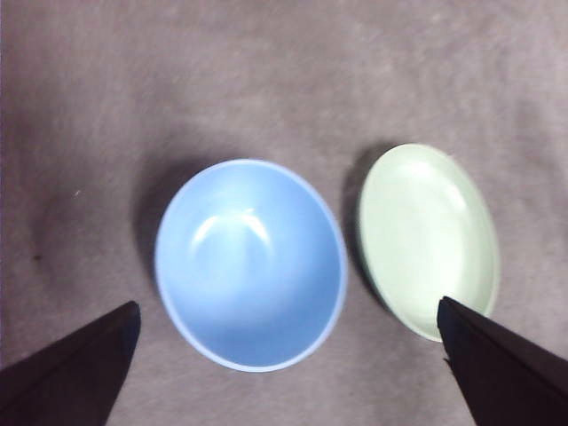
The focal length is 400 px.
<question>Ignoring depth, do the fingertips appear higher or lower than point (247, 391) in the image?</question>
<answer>Higher.</answer>
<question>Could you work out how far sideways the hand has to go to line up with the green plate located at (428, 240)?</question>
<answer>Right: 14.5 cm.</answer>
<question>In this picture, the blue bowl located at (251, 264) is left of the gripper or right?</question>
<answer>Left.</answer>
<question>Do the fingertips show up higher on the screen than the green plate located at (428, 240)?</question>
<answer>No.</answer>
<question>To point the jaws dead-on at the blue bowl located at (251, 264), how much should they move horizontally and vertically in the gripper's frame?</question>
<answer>Left: 3.1 cm, then down: 7.5 cm.</answer>
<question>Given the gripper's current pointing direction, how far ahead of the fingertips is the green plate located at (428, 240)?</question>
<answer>28.8 cm.</answer>
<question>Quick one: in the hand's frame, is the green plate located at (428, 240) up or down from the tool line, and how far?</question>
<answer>Down: 10.6 cm.</answer>
